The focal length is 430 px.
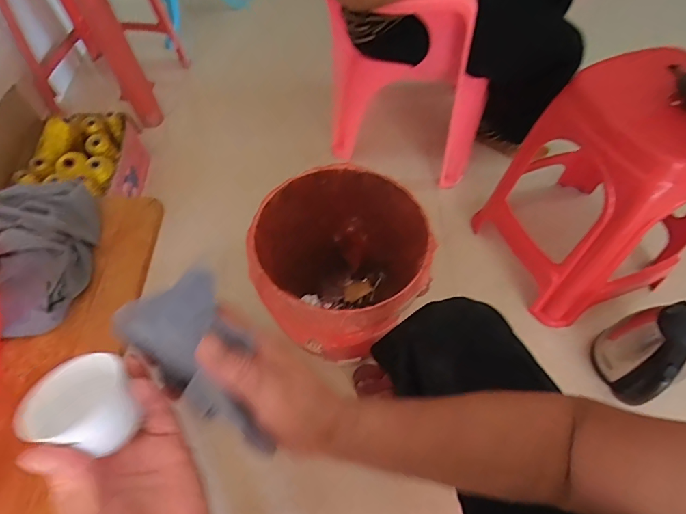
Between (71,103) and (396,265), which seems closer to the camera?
(396,265)

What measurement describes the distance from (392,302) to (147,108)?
1043 mm

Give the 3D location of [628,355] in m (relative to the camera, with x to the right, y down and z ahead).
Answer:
(0.552, 0.189, 0.837)

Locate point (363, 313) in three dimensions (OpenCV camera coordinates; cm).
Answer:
(3.1, 8.7, 67.2)

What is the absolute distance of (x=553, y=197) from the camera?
1.201 m

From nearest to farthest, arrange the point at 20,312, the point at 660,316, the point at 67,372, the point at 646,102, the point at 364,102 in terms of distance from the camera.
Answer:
the point at 67,372 < the point at 20,312 < the point at 646,102 < the point at 660,316 < the point at 364,102

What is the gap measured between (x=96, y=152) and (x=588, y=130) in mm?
1064

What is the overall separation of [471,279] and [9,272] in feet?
3.120

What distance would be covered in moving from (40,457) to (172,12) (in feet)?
5.436

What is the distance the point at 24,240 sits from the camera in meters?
0.425

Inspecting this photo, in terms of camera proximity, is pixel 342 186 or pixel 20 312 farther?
pixel 342 186

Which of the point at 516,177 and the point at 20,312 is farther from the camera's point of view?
the point at 516,177

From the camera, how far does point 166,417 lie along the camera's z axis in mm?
265

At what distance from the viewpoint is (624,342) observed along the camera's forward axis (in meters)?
0.832

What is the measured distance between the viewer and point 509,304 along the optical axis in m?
1.006

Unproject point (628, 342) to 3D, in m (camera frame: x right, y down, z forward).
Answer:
(0.543, 0.162, 0.825)

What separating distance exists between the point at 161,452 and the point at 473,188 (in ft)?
3.548

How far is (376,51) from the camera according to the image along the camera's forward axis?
3.246 feet

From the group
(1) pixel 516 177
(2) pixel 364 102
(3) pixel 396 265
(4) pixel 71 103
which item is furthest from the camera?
(4) pixel 71 103

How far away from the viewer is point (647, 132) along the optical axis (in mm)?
687

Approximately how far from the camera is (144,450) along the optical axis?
259 mm

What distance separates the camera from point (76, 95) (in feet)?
4.407

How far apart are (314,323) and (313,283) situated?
0.314m
